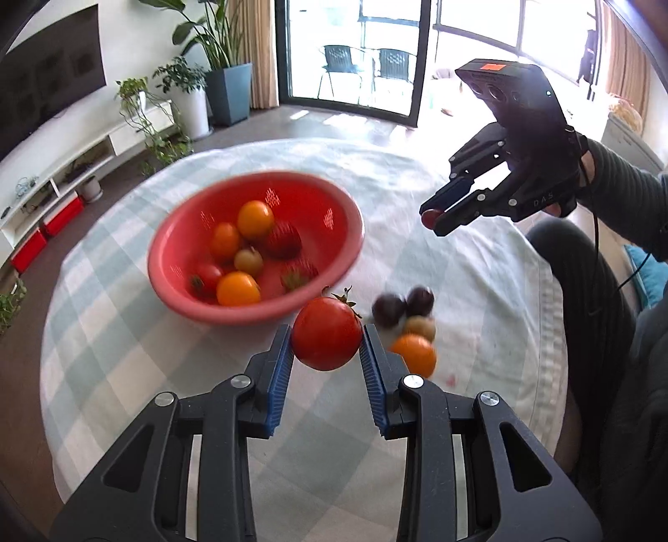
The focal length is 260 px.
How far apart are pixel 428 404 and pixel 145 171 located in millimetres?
2060

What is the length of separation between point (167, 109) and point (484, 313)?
7.417ft

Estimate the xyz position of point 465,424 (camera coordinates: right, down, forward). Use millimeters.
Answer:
(44, 49, 61)

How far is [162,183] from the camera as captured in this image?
0.384 m

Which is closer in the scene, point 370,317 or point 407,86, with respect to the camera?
point 370,317

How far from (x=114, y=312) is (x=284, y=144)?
1.392 feet

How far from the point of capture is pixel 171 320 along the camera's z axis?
21.7 centimetres

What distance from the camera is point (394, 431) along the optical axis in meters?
0.064

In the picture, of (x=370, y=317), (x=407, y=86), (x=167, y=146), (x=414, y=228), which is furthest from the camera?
(x=407, y=86)

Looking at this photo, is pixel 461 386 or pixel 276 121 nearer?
pixel 461 386

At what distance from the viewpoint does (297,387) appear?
18.0cm

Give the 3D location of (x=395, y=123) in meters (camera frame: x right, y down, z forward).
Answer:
(0.696, -1.455, 2.241)

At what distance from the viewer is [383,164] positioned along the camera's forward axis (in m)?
0.413

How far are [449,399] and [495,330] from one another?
191 mm

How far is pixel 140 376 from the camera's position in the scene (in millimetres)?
173

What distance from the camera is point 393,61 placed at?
76.98 inches

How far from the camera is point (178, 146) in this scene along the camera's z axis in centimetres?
159.2

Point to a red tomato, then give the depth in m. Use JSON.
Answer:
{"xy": [327, 334], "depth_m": 0.106}
